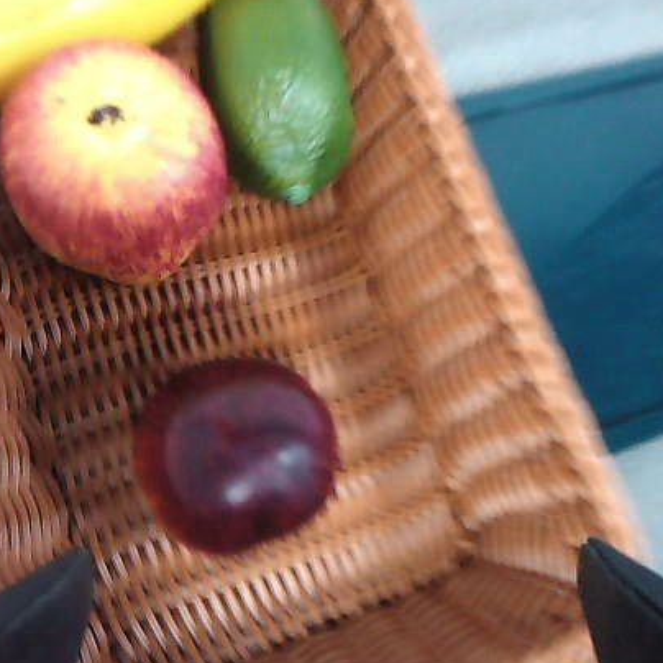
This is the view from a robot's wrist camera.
Tap the dark maroon plum on its side farthest from the red-yellow apple. Does it scoot left or right as the camera sees it?
left
If you're looking at the dark maroon plum in the image and want to look at the red-yellow apple next, which way do you shift your gaze, left or right?
left
